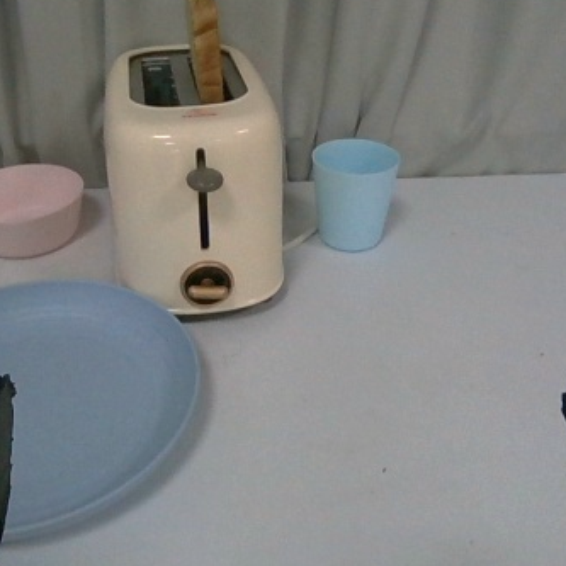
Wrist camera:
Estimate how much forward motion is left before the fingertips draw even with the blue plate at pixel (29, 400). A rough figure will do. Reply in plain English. Around 0.26 metres forward.
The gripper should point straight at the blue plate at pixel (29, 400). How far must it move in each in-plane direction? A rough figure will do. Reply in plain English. The move is 0.13 metres left and 0.26 metres down.
